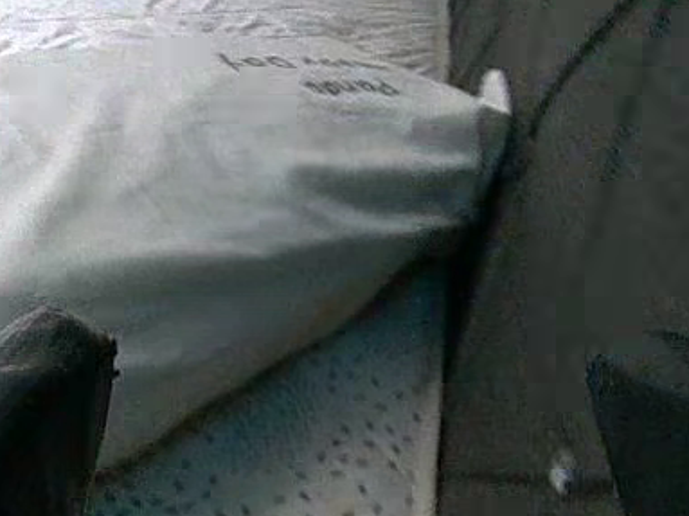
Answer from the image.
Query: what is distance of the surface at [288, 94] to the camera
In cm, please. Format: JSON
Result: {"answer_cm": 49.0}
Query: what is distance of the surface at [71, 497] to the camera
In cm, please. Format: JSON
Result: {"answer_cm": 8.2}
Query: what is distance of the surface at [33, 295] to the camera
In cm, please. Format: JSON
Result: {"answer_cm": 31.6}
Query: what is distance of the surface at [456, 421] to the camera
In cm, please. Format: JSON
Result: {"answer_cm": 46.2}
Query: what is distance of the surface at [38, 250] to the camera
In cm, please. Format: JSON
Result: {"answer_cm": 33.2}
